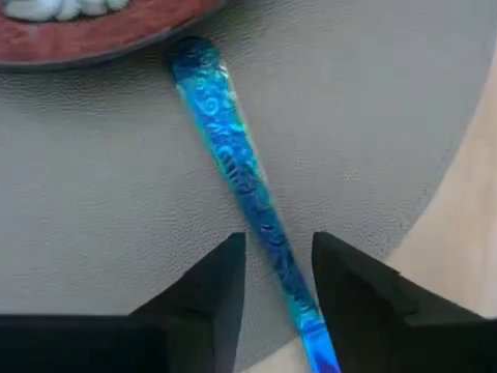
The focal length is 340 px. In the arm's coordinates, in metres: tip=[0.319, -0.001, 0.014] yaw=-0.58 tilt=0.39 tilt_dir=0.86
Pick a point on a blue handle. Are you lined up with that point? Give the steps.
Blue handle: at (236, 177)
Going straight down, the gripper lands at: (272, 239)
Offset right in the picture ≈ -0.013 m
Offset up in the picture ≈ 0.024 m
Picture right, in the arm's axes = (cos(yaw), sin(yaw)) = (cos(-0.58), sin(-0.58)) = (0.836, -0.548)
Picture up, in the arm's axes = (-sin(yaw), cos(yaw)) = (0.548, 0.836)
Move = offset right * picture right + offset up * picture up = -0.013 * (0.836, -0.548) + 0.024 * (0.548, 0.836) = (0.002, 0.027) m
New position = tip + move = (0.319, -0.001) + (0.002, 0.027) = (0.321, 0.026) m
Distance to move = sqrt(0.002^2 + 0.027^2) = 0.027 m
Lined up (within 0.02 m)? 0.027 >= 0.02, so no
